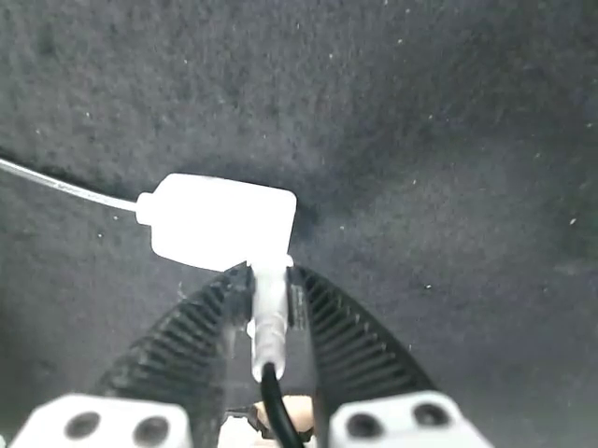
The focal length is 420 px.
Need depth of the white socket block @ <225, 225> from the camera. Measure in cm. Answer in a sentence. In this image, the depth of the white socket block @ <225, 225> is roughly 14.3 cm.
Give the range difference of the point at <14, 250> relative to the white plug @ <269, 322>. Measure in cm. Answer in a sentence. Relative to the white plug @ <269, 322>, the point at <14, 250> is further back by 5.9 cm.
For the log: distance between the white plug @ <269, 322> and the point at <369, 175> (cm)? Answer in a sentence. The vector from the white plug @ <269, 322> to the point at <369, 175> has a length of 6.4 cm.
Given the point at <368, 91> and the point at <115, 413>, return the one farther from the camera. Answer in a sentence. In terms of distance to the camera, between the point at <368, 91> and the point at <115, 413> the larger belongs to the point at <368, 91>.
As seen in the photo, which lies farther from the camera: the point at <117, 185> or the point at <589, 41>? Answer in a sentence. For the point at <117, 185> versus the point at <589, 41>, the deeper object is the point at <117, 185>.
What distance is the point at <369, 175> from the camera at (cm)? Answer in a sentence. The camera's distance to the point at <369, 175> comes out to 15.0 cm.
What's the depth to the point at <514, 187> (cm)? Answer in a sentence. The point at <514, 187> sits 14.9 cm from the camera.
